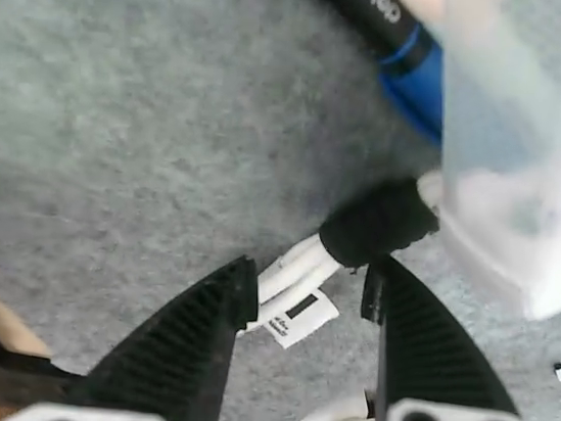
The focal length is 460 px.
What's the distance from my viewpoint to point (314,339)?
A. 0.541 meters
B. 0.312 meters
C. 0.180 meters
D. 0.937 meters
C.
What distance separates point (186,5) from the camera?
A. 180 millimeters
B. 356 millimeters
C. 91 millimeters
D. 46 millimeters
C.
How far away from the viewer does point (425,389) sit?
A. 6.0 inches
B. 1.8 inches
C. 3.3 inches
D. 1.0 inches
C.
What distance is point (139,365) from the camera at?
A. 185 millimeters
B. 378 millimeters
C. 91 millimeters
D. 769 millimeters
C.
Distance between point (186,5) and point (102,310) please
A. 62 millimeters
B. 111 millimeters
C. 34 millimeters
B.
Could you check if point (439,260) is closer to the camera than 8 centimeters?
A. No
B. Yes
A.
